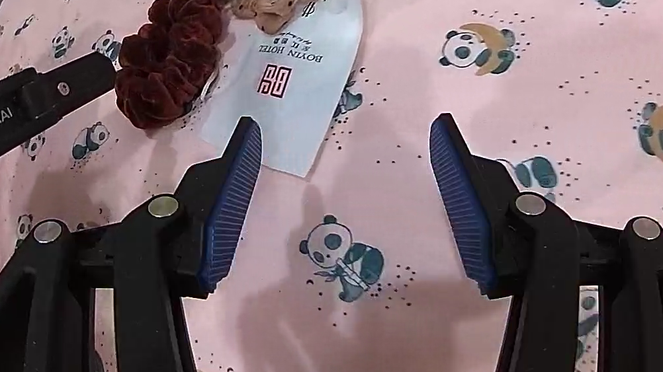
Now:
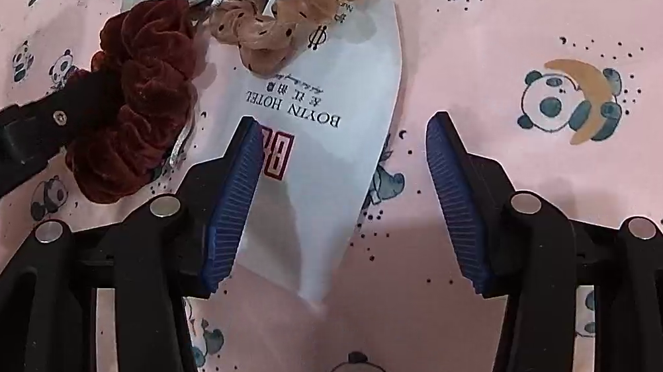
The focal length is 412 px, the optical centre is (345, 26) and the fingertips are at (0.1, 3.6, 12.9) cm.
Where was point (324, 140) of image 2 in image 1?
[310, 71]
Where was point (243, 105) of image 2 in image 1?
[256, 56]
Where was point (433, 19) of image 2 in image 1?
[386, 0]
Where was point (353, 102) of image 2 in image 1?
[330, 50]
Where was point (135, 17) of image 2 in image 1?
out of view
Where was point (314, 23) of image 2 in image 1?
out of view
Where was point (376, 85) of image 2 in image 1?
[346, 40]
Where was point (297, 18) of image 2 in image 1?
out of view
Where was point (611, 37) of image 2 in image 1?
[510, 10]
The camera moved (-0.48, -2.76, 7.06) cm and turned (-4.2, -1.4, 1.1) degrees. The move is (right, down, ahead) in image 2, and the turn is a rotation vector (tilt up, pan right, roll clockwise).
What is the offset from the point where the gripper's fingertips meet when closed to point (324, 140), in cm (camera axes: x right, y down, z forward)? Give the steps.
Same point in image 1: (310, 71)
Lens distortion: small
With the camera's turn undone = (310, 71) rotated by (4.2, 1.4, -1.1) degrees = (321, 41)
Shift in y = 41 - 140 = -99 px
Pixels from centre = 41 - 26 = 15 px
Depth = (focal length · move down - pixels from centre · move ahead) / shift = (412 · (-2.76) - 15 · 7.06) / (-99) = (-1137.12 - 105.9) / (-99) = -1243.02 / (-99) = 12.6 cm
Right of the camera = (x - centre x) · depth / focal length = (324 - 345) · 12.6 / 412 = -0.6 cm
Down from the camera = (y - centre y) · depth / focal length = (140 - 26) · 12.6 / 412 = 3.5 cm
Offset = (right, down, depth) - fingertips = (-0.6, 3.5, 12.6) - (0.1, 3.6, 12.9) = (-0.7, -0.1, -0.3) cm
Would closing now pinch that exact spot? yes
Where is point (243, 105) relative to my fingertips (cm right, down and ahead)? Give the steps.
Same point in image 1: (256, 56)
Lens distortion: small
With the camera's turn undone = (256, 56) rotated by (4.2, 1.4, -1.1) degrees = (267, 27)
Shift in y = 27 - 105 = -78 px
Pixels from centre = 27 - 26 = 1 px
Depth = (focal length · move down - pixels from centre · move ahead) / shift = (412 · (-2.76) - 1 · 7.06) / (-78) = (-1137.12 - 7.06) / (-78) = -1144.18 / (-78) = 14.7 cm
Right of the camera ≈ -3.8 cm
Down from the camera ≈ 2.9 cm
Offset = (right, down, depth) - fingertips = (-3.8, 2.9, 14.7) - (0.1, 3.6, 12.9) = (-3.9, -0.7, 1.8) cm
Would closing now pinch that exact spot? no
